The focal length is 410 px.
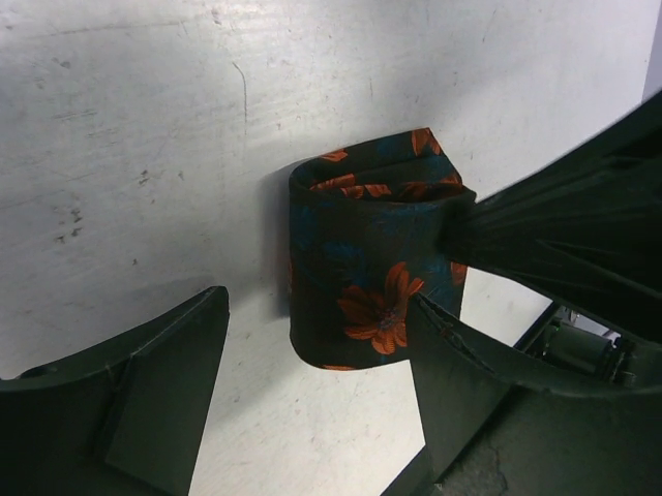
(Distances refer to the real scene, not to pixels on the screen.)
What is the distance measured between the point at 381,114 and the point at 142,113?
11.3cm

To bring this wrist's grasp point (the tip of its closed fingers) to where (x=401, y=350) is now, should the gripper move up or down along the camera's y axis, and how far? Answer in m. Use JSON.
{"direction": "down", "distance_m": 0.024}

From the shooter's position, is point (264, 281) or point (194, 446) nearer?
point (194, 446)

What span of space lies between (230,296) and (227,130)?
6.4 centimetres

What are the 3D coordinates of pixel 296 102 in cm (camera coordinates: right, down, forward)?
(-1.3, -6.0, 16.3)

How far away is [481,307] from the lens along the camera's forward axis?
0.336m

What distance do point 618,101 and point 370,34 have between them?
40.7cm

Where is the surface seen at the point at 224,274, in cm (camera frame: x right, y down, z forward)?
(-4.1, 0.9, 16.1)

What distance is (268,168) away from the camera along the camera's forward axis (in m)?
0.162

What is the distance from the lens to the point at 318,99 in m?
0.170

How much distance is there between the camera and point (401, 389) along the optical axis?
280 millimetres

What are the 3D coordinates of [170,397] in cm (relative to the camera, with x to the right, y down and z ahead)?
(-3.9, 3.5, 9.8)

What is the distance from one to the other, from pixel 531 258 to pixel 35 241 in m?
0.159

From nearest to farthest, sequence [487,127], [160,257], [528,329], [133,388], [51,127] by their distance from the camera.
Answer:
[133,388]
[51,127]
[160,257]
[487,127]
[528,329]

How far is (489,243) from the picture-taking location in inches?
5.79

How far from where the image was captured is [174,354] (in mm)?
100

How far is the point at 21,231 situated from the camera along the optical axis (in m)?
0.112

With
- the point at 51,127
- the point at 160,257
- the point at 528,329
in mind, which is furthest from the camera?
the point at 528,329

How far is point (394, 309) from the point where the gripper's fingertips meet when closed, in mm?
33

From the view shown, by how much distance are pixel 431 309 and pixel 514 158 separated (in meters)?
0.235

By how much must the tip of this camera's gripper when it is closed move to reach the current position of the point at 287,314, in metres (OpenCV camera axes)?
(-0.014, 0.012, 0.040)

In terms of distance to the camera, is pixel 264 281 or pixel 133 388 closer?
pixel 133 388

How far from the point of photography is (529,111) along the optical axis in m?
0.303

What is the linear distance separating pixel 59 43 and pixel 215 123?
0.160 feet

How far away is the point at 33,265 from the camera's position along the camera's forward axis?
0.381 feet

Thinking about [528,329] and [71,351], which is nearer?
[71,351]

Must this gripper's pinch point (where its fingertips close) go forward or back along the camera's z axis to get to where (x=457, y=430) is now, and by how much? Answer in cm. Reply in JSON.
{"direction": "back", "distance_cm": 6.2}
